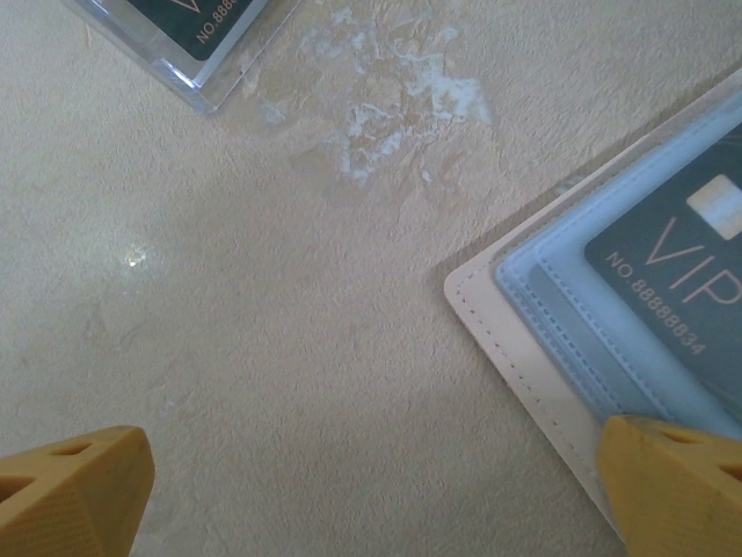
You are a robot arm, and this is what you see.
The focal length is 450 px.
- Report the distance the black card at pixel <668, 255> lies ahead of the fingertips along the gripper's heading. Answer in mm. Answer in a sentence.
- The black card at pixel <668, 255> is 15mm ahead.
- what's the in-plane offset to the black card at pixel <668, 255> from the tool tip's line
Answer in mm. Reply in plain English.
- 61mm to the right and 35mm up in the end effector's frame.
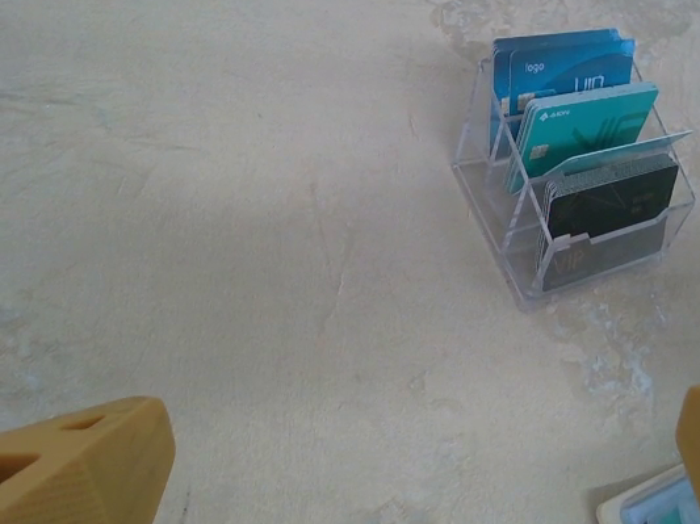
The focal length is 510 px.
- Report the distance the teal credit card at pixel <568, 125> lies ahead of the fingertips along the gripper's heading. Answer in mm. Answer in a sentence.
- The teal credit card at pixel <568, 125> is 191mm ahead.
- what's the in-plane offset to the teal credit card at pixel <568, 125> from the tool tip's line
Answer in mm. Reply in plain English.
- 77mm to the right and 3mm up in the end effector's frame.
